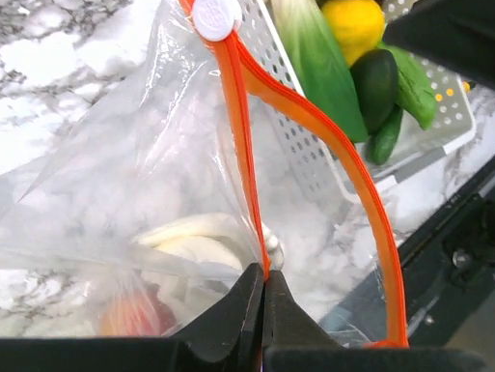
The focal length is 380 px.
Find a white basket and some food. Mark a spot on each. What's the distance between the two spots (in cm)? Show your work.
White basket: pixel (320, 174), depth ≈ 37.2 cm
Food: pixel (374, 72), depth ≈ 37.9 cm
Offset in the image plane ≈ 11.8 cm
Depth offset = 37.9 - 37.2 = 0.7 cm
Straight-line distance = sqrt(offset in the image plane^2 + depth offset^2) = sqrt(11.8^2 + 0.7^2) = 11.8 cm
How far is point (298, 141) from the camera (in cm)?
37.8
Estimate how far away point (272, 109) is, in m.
0.399
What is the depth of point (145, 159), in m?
0.353
